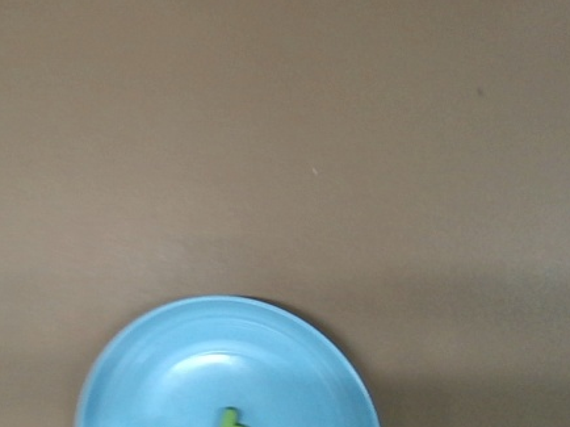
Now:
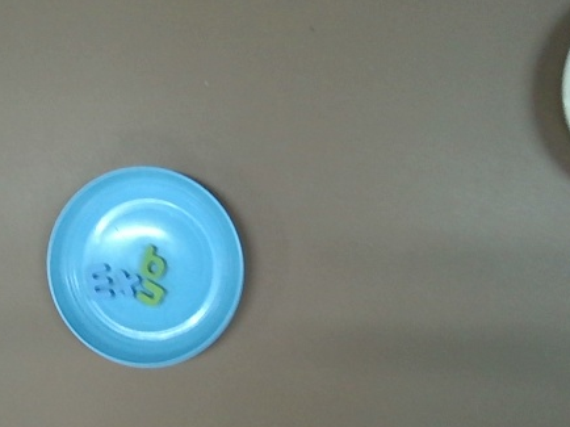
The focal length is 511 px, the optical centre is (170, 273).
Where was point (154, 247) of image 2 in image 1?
[236, 412]
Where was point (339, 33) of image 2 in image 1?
[526, 96]
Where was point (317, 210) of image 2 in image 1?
[497, 365]
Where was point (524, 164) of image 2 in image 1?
out of view
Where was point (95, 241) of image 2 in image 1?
[147, 396]
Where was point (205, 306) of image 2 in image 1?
out of view
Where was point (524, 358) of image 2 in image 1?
out of view
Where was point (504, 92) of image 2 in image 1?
out of view
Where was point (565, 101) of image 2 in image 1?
out of view
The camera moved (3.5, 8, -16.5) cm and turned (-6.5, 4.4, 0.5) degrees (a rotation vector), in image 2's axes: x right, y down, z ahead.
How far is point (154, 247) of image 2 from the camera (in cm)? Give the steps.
Same point in image 1: (236, 412)
Lens distortion: small
Without the rotation = (236, 412) rotated by (6.5, -4.4, -0.5) degrees = (196, 350)
Shift in y = 350 - 247 = 103 px
Pixels from centre = 350 - 273 = 77 px
Depth = (focal length * move down - pixels from centre * move ahead) / shift = (511 * 8 - 77 * (-16.5)) / 103 = (4088 - (-1270.5)) / 103 = 5358.5 / 103 = 52.0 cm
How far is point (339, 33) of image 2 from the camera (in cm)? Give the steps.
Same point in image 1: (526, 96)
Lens distortion: small
Without the rotation = (526, 96) rotated by (6.5, -4.4, -0.5) degrees = (483, 36)
Shift in x = 483 - 339 = 144 px
Pixels from centre = 483 - 170 = 313 px
Depth = (focal length * move right - pixels from centre * move ahead) / shift = (511 * 3.5 - 313 * (-16.5)) / 144 = (1788.5 - (-5164.5)) / 144 = 6953 / 144 = 48.3 cm
